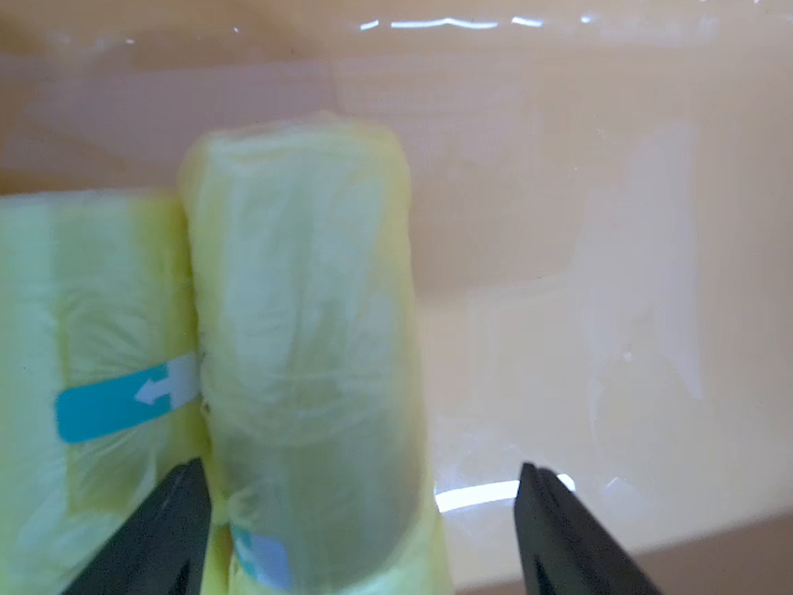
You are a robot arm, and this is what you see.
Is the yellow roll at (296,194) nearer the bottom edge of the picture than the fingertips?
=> No.
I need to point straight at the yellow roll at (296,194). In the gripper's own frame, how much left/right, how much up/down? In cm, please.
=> It's 1.7 centimeters left and 5.3 centimeters up in the gripper's frame.
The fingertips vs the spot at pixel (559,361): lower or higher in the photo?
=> The fingertips are lower in the photo.
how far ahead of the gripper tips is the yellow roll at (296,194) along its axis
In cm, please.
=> 2.2 centimeters or so.
